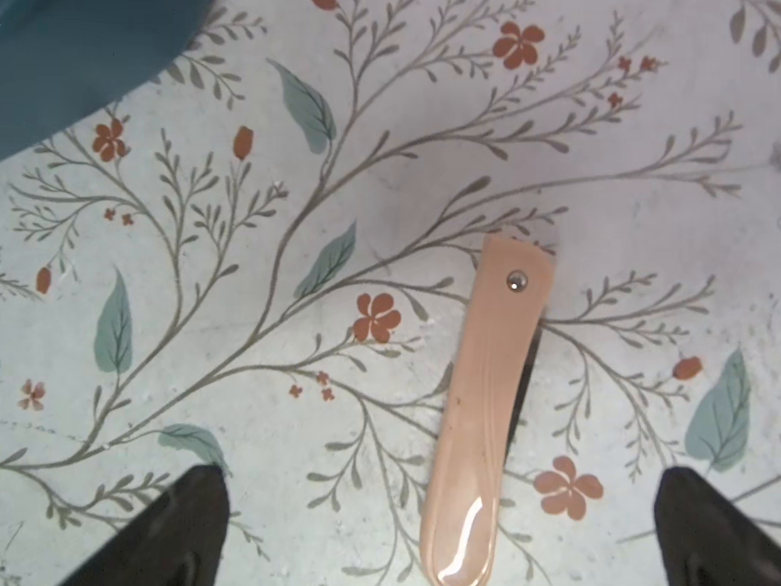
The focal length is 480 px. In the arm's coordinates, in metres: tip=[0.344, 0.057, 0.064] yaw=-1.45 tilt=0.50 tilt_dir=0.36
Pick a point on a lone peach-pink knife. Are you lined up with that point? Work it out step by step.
Lone peach-pink knife: pixel (492, 397)
Spot straight below the gripper: (462, 416)
Gap right in the image ≈ 0.009 m
Gap up in the image ≈ 0.005 m
Image right, in the arm's axes = (cos(yaw), sin(yaw)) = (cos(-1.45), sin(-1.45)) = (0.121, -0.993)
Image up, in the arm's axes = (-sin(yaw), cos(yaw)) = (0.993, 0.121)
Move = gap right · image right + gap up · image up = 0.009 · (0.121, -0.993) + 0.005 · (0.993, 0.121) = (0.006, -0.008) m
Target = tip + move = (0.344, 0.057) + (0.006, -0.008) = (0.350, 0.049) m
Length of the move = √(0.006² + (-0.008)²) = 0.010 m
Lined up (within 0.02 m)? 0.010 < 0.02, so yes
